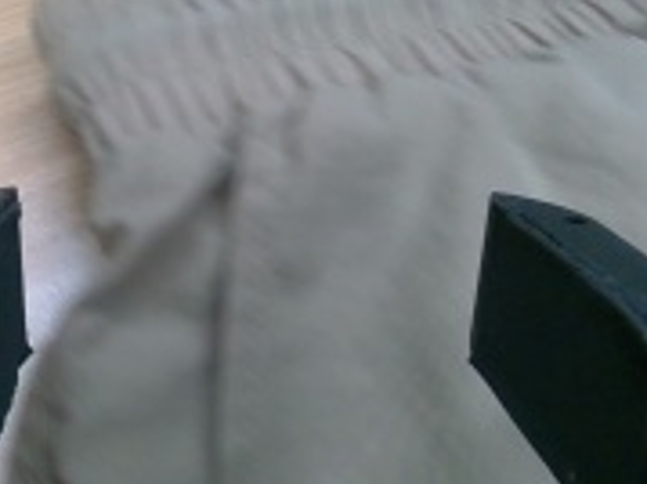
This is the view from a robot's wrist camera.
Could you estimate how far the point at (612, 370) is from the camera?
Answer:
7.9 cm
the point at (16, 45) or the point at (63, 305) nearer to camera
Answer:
the point at (63, 305)
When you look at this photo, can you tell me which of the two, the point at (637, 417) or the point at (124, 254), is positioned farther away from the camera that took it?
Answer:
the point at (124, 254)
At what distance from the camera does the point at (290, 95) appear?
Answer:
17.2 cm
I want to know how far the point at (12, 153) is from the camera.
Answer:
15.7 cm
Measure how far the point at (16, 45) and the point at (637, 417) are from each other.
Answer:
14.9 cm
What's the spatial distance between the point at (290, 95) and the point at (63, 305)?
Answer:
6.8 cm
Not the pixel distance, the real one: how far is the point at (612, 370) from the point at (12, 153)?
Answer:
12.4 cm
